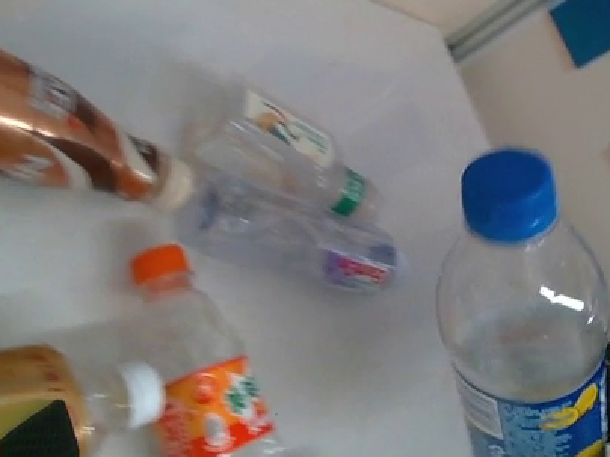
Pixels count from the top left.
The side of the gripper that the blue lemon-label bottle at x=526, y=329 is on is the right.
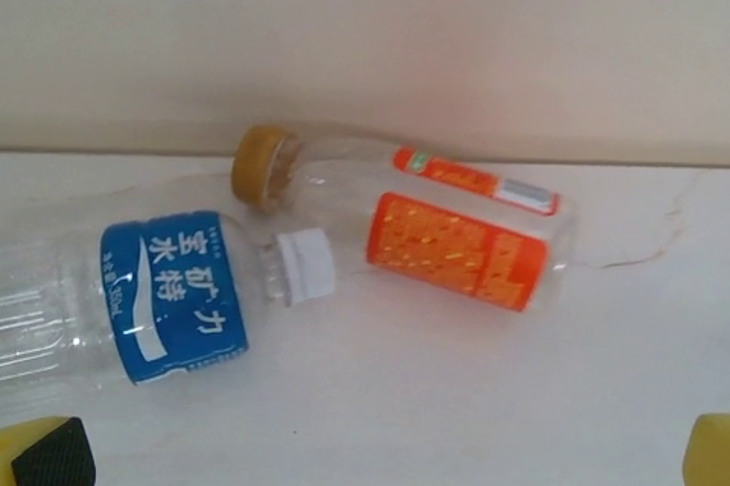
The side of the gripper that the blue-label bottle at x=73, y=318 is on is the left.
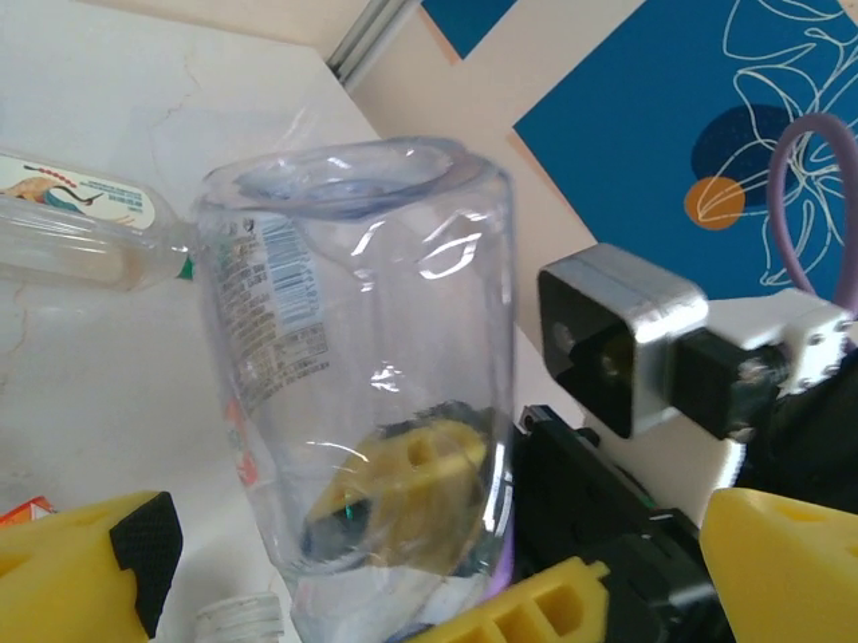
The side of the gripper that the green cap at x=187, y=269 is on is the left.
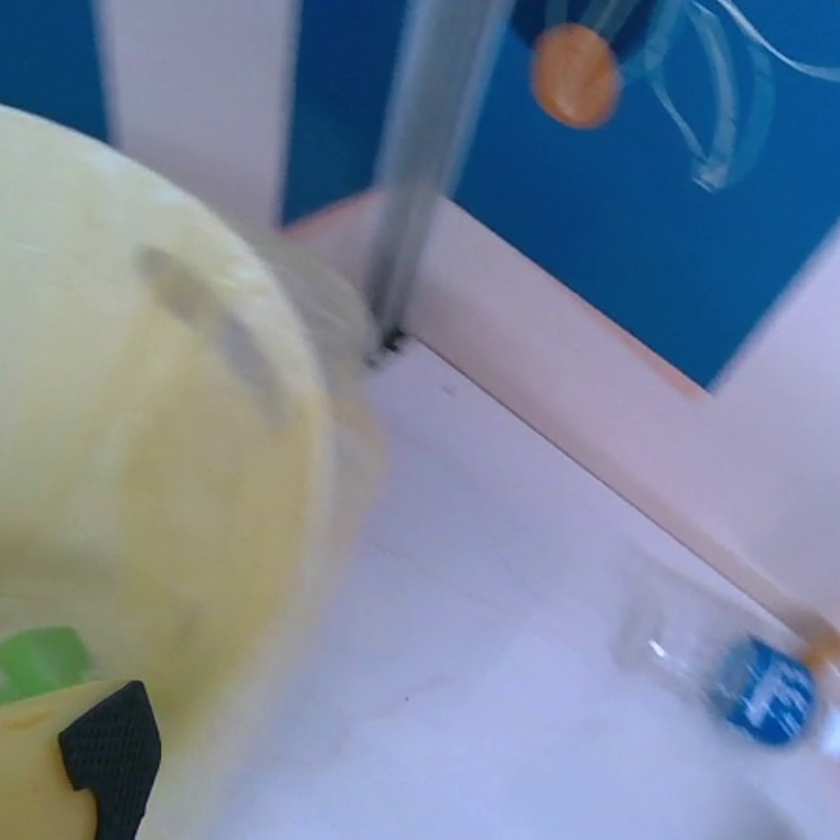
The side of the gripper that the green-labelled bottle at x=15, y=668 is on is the left.
